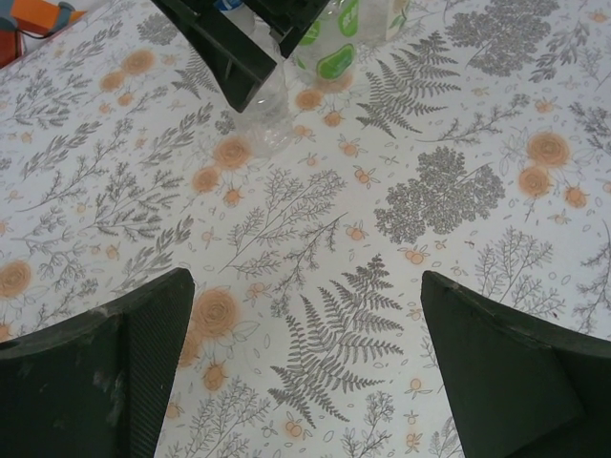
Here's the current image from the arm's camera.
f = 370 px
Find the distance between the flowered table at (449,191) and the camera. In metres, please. 0.368 m
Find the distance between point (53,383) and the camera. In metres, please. 0.070 m
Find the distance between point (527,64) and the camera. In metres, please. 0.411 m
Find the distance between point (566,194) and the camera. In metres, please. 0.355 m
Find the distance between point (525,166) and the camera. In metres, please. 0.369 m
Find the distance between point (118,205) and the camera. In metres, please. 0.400 m
